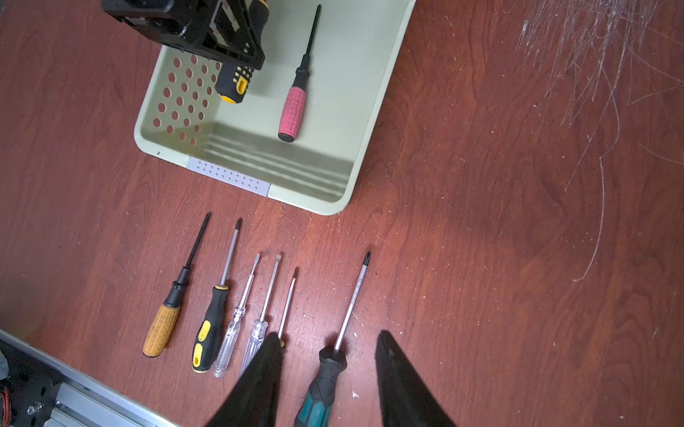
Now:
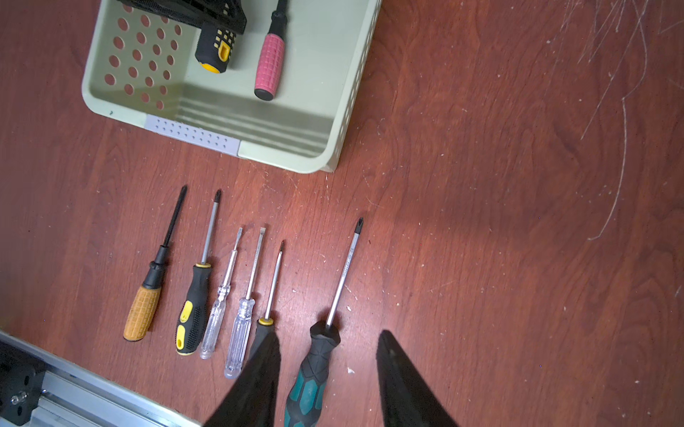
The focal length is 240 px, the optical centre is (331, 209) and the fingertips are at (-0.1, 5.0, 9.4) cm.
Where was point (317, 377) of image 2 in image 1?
[324, 399]
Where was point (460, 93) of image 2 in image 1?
[458, 145]
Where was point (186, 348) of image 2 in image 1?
[202, 366]
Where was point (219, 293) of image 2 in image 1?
[235, 314]
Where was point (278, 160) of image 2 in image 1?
[302, 203]
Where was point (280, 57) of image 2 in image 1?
[302, 106]
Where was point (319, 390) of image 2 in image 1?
[326, 412]
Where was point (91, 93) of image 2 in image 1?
[142, 135]
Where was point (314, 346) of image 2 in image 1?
[323, 369]
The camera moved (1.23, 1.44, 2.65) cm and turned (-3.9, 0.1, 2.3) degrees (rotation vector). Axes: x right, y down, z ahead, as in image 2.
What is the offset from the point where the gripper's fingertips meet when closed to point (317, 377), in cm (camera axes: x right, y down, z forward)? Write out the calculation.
Match in image 1: (324, 399)
Lens distortion: small
Corrected for the turn = (324, 399) rotated by (3.9, -0.1, -2.3) degrees = (331, 374)
Disparity in x = 331 - 317 = 14 px
Pixels from centre = 331 - 331 = 0 px
Depth = (focal length * move right - pixels from centre * move ahead) / disparity = (240 * 1.23 - 0 * 2.65) / 14 = (295.2 - 0) / 14 = 295.2 / 14 = 21.1 cm
Right of the camera: about -1.3 cm
Down from the camera: about 13.9 cm
From the fingertips = (right, down, depth) - fingertips = (-1.3, 13.9, 21.1) - (-0.1, 5.0, 9.4) = (-1.2, 8.9, 11.7) cm
Would the fingertips close on that exact spot? no
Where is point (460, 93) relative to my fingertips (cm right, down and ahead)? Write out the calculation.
Match in image 1: (458, 145)
Lens distortion: small, but non-square pixels can throw off triangulation
Depth: about 22.0 cm
Right of the camera: about 11.8 cm
Down from the camera: about -9.9 cm
From the fingertips = (right, down, depth) - fingertips = (11.8, -9.9, 22.0) - (-0.1, 5.0, 9.4) = (11.9, -14.9, 12.6) cm
Would the fingertips close on that exact spot? no
